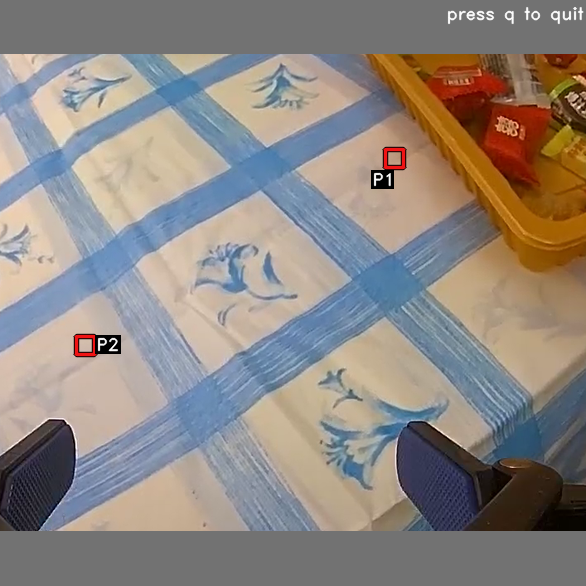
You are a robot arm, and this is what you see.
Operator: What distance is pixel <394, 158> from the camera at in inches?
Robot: 14.6
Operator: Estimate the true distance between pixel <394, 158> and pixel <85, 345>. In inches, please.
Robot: 8.4
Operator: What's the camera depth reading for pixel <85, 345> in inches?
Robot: 12.7
